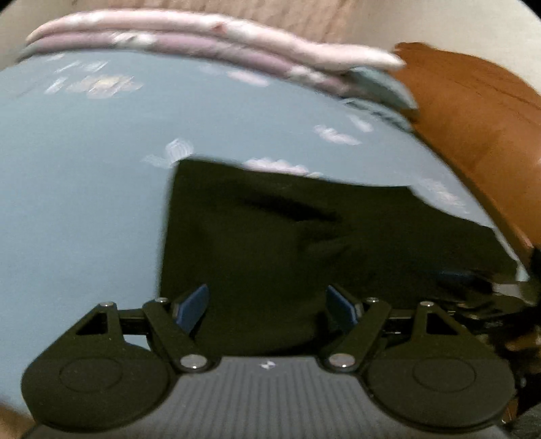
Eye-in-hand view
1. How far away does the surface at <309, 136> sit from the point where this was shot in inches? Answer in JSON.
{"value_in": 19.2}
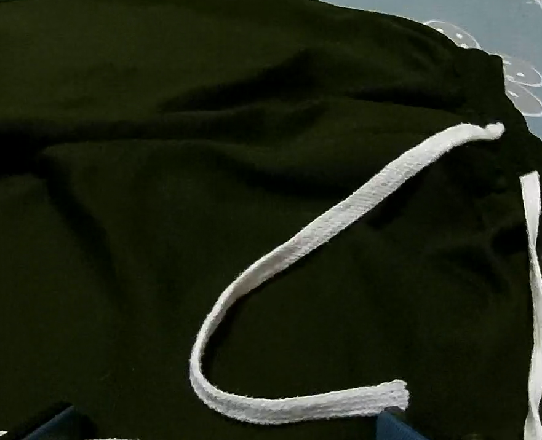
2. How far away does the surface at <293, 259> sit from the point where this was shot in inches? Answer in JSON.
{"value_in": 6.6}
